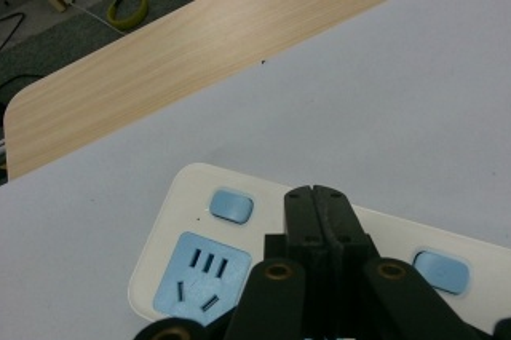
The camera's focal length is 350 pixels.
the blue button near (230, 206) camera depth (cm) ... 14
